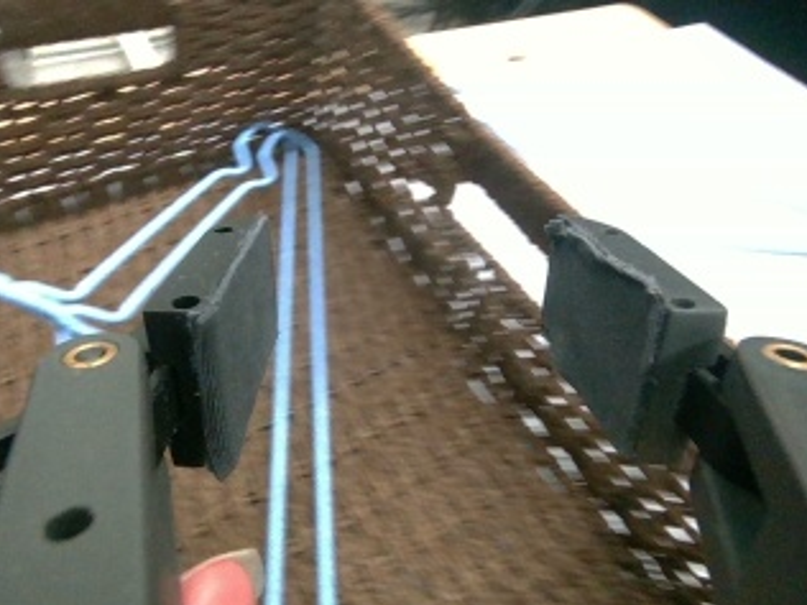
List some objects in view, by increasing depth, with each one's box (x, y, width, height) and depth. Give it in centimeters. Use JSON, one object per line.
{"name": "light blue cord", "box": [69, 130, 217, 194], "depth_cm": 30.3}
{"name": "light blue cord", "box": [26, 123, 245, 178], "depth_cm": 30.5}

